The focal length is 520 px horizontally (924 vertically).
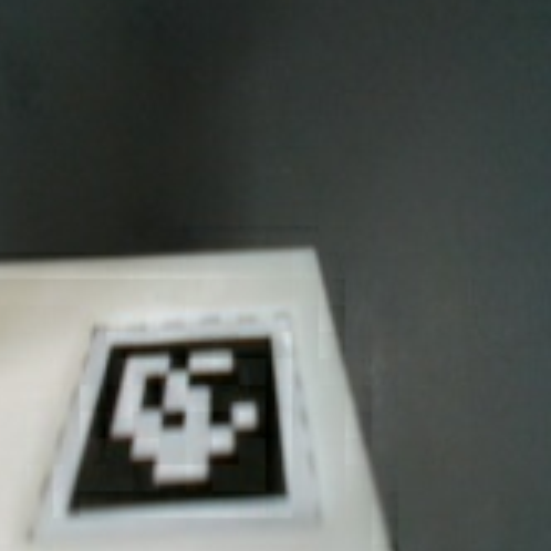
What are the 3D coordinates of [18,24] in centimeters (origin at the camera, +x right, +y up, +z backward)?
(-5.8, 3.2, -11.7)

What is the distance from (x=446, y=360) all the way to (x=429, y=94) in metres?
0.043

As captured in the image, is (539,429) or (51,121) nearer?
(51,121)

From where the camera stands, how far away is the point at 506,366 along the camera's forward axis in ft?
0.489

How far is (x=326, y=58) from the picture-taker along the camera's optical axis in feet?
0.411

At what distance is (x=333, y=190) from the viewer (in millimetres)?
133

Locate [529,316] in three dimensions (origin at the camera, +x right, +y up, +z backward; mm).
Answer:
(68, -6, -146)

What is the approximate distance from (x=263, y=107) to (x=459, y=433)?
78mm

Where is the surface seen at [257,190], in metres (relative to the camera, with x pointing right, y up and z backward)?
(-0.005, 0.012, -0.131)

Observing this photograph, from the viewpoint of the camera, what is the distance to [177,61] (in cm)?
12.2

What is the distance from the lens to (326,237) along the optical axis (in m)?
0.136

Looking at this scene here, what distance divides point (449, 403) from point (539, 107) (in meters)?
0.049

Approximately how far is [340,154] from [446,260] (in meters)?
0.033

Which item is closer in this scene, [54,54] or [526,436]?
[54,54]

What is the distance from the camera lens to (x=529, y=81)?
5.15 inches

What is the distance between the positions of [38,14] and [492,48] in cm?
10.5

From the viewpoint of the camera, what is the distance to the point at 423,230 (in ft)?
0.451

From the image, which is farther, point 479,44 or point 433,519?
point 433,519

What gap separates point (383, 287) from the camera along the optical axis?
0.140m

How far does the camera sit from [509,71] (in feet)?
0.426
